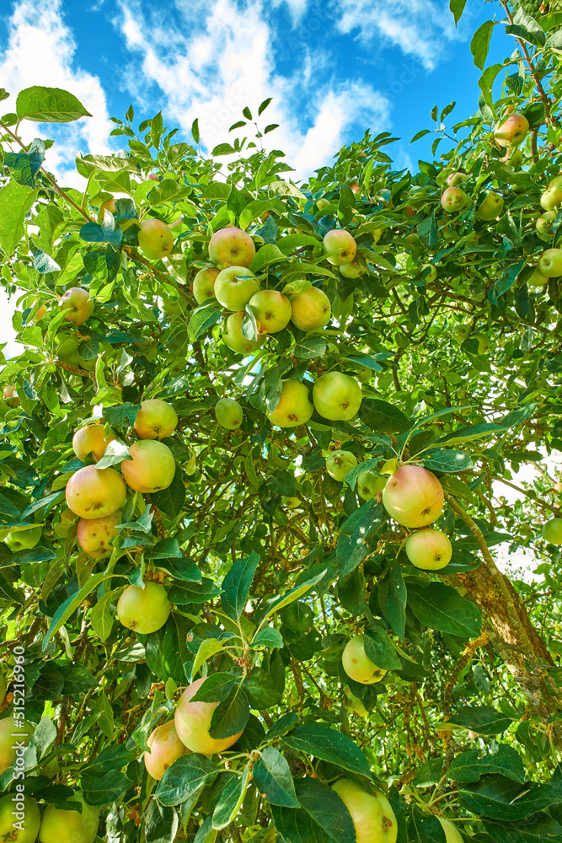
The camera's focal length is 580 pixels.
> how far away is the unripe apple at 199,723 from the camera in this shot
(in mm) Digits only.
547
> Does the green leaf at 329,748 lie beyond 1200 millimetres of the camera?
No
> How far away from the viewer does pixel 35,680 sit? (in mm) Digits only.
715
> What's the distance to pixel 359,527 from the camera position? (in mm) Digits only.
636
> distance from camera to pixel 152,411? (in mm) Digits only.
725
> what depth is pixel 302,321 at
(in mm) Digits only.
748
